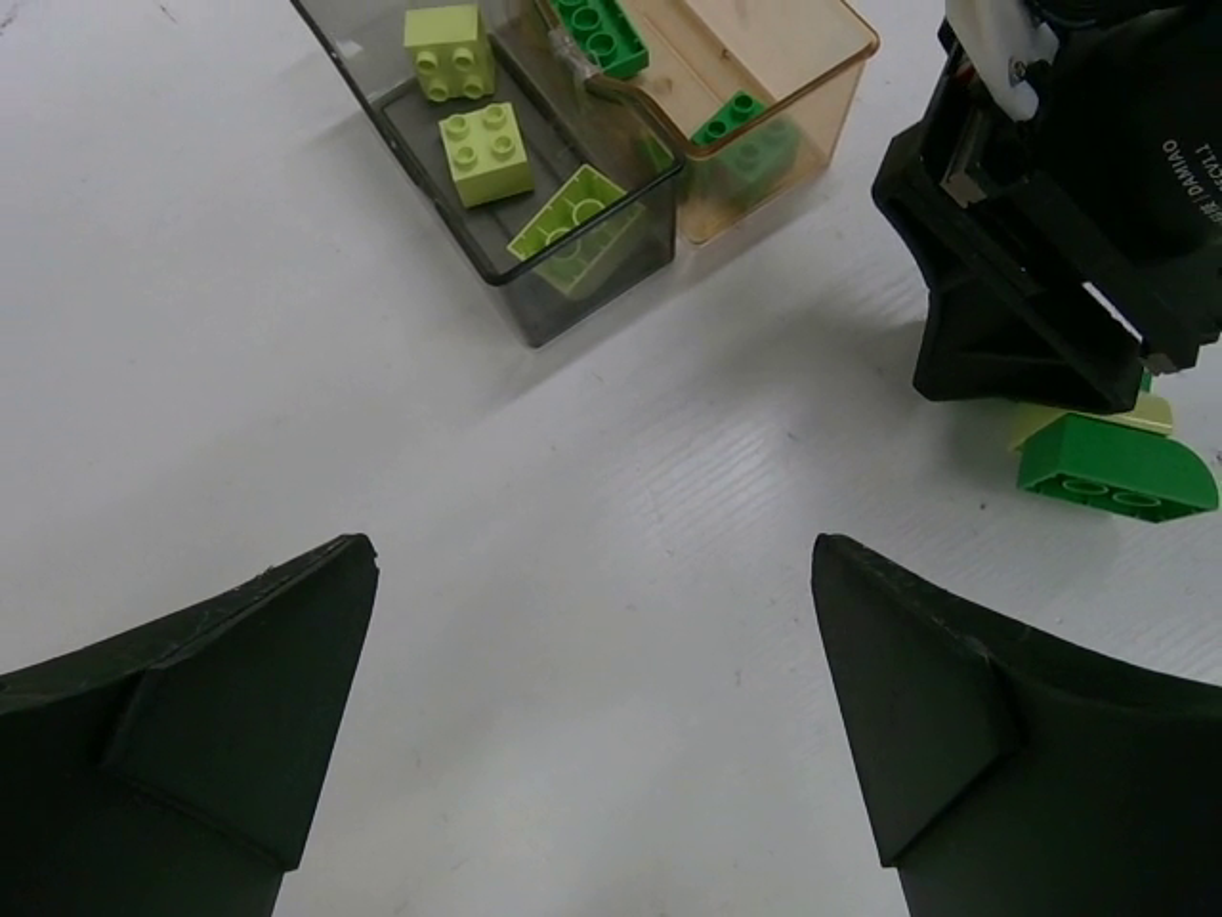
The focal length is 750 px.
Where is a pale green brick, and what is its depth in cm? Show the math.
Location: (485, 151)
Edges: (474, 111), (498, 198)
Span in pixels = sqrt((498 - 474)**2 + (198 - 111)**2) = 90 px
True span ~ 3.7 cm
Depth = focal length * true span / span in pixels = 750 * 3.7 / 90 = 30.8 cm
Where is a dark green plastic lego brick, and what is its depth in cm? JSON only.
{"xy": [1104, 467], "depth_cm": 22.8}
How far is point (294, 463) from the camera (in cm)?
30.1
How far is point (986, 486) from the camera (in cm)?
27.6
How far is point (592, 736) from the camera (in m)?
0.265
